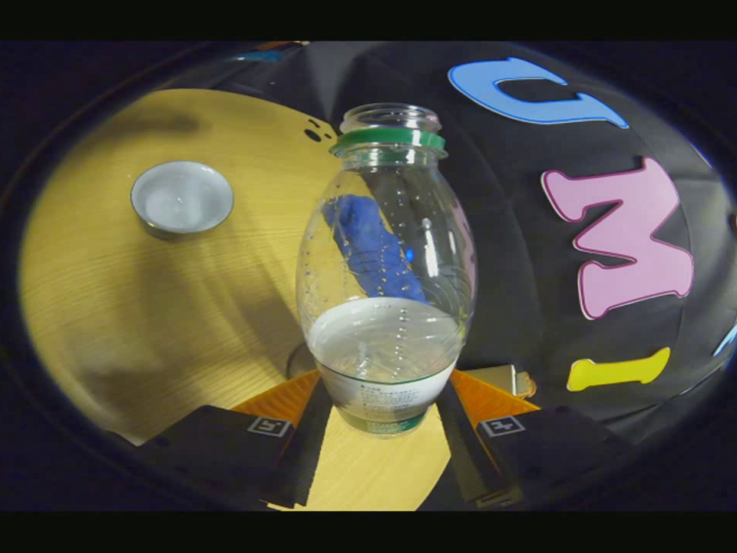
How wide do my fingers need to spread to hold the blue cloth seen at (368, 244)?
It measures about 1.8 centimeters.
